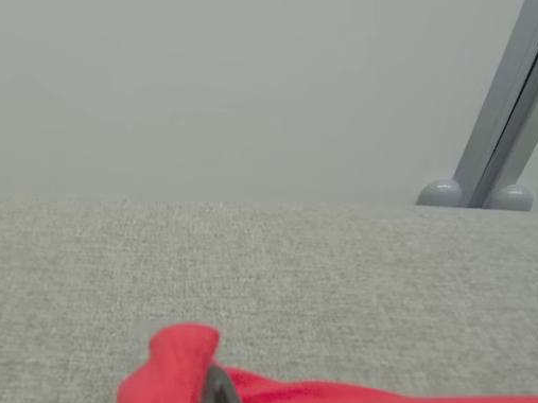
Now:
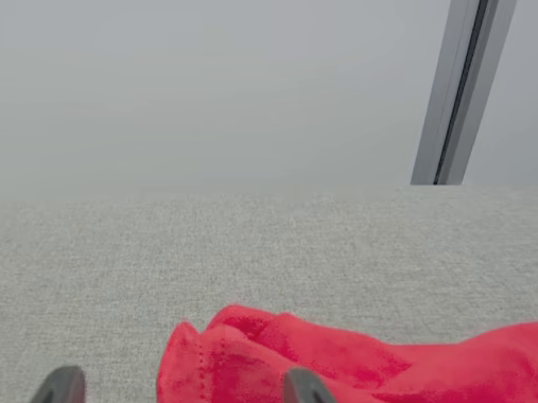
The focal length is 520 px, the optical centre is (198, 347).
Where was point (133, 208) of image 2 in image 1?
[70, 241]
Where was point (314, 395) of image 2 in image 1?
moved
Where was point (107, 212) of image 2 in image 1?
[19, 247]
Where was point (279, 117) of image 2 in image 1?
[311, 67]
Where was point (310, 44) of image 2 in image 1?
out of view
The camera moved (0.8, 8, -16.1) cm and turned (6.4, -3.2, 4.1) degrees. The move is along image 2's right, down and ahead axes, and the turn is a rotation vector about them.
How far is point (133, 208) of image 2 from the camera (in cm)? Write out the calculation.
Match in image 1: (70, 241)
Lens distortion: small
Corrected for the turn = (70, 241) rotated by (-6.4, 3.2, -4.1) degrees = (97, 309)
Disparity in y = 309 - 208 = 101 px
Pixels from centre = 309 - 347 = -38 px
Depth = (focal length * move down - pixels from centre * move ahead) / disparity = (520 * 8 - (-38) * (-16.1)) / 101 = (4160 - 611.8) / 101 = 3548.2 / 101 = 35.1 cm
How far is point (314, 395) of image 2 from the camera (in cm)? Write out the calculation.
Match in image 1: it moved, so can't triangulate
Depth by eye ≈ 9.3 cm
